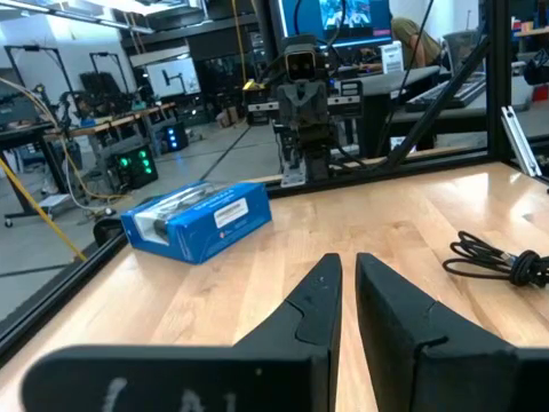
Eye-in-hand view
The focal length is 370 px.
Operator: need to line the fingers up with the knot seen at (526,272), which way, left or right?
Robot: right
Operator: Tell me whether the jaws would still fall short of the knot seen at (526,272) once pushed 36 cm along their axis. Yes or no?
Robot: no
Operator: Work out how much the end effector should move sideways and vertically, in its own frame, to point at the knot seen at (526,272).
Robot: 19.5 cm right / 12.2 cm down
